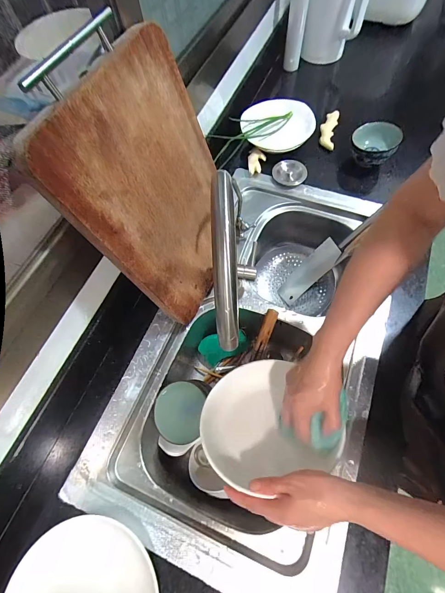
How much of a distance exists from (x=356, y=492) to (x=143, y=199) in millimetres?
449

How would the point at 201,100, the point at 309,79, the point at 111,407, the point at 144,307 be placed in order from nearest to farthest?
the point at 111,407 < the point at 144,307 < the point at 201,100 < the point at 309,79

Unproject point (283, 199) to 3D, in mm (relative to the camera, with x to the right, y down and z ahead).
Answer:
(153, -244, 715)

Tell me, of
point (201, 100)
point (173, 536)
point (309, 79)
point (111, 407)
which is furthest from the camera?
point (309, 79)

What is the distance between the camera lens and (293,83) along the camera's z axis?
3.142 ft

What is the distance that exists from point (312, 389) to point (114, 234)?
33.9 centimetres

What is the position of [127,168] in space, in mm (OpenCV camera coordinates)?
(-122, -166, 368)

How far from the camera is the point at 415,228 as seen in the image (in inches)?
13.65

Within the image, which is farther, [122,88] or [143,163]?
[143,163]

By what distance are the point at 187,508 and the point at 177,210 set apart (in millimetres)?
494

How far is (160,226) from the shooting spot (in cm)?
44.1

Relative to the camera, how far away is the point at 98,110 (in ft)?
1.03

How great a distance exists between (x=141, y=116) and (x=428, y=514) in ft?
1.81

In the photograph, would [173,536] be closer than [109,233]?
No

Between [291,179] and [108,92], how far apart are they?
1.659 feet

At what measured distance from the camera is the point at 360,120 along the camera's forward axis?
1259 millimetres

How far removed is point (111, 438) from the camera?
50.6cm

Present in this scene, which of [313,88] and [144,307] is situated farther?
[313,88]

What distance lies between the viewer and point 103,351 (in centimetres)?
57.2

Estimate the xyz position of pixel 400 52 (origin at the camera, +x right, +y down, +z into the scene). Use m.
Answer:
(0.670, -0.919, 1.073)

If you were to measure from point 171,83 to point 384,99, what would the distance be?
1.27 m

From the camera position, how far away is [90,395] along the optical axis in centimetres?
53.0

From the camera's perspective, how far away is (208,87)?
72.7 centimetres
